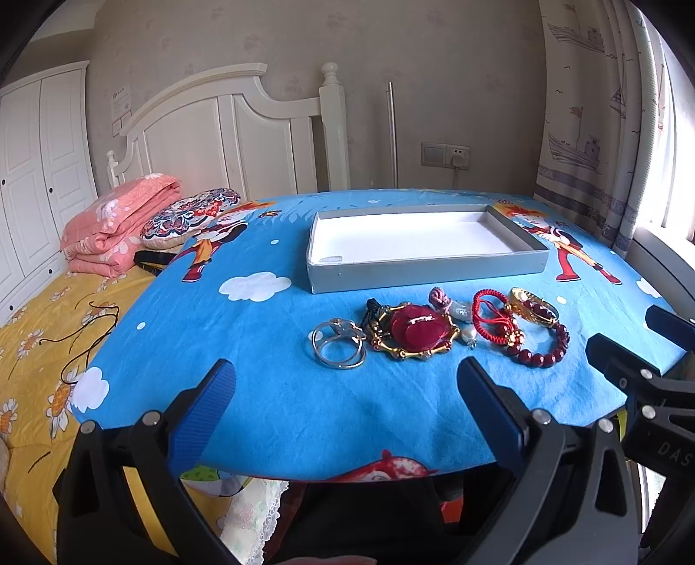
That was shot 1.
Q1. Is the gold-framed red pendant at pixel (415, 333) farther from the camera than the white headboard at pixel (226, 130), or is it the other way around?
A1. The white headboard

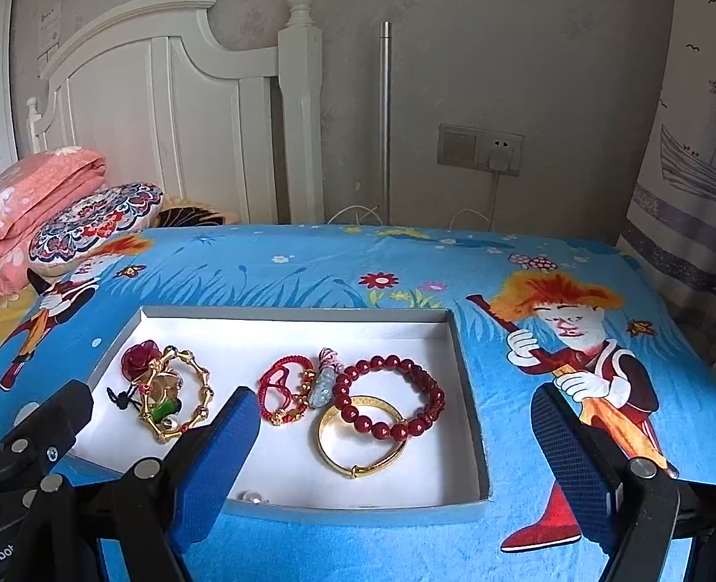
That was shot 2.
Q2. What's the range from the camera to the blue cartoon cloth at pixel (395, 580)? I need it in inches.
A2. ~6.3 inches

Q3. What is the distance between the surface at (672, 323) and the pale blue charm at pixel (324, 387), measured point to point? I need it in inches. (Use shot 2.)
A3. ~15.1 inches

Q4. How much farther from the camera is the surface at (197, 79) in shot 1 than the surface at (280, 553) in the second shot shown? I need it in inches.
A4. 21.7 inches

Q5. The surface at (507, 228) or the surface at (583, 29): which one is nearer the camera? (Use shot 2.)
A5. The surface at (583, 29)

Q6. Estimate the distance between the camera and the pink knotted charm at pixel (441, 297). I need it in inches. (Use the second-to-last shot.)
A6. ~8.5 inches

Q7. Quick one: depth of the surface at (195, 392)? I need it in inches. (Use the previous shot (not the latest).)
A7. ~3.1 inches

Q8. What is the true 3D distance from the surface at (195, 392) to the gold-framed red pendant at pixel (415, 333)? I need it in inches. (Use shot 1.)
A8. ~6.1 inches

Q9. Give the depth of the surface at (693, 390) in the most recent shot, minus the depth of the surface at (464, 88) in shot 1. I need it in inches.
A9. -16.9 inches

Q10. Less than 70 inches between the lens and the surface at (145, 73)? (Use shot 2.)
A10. Yes

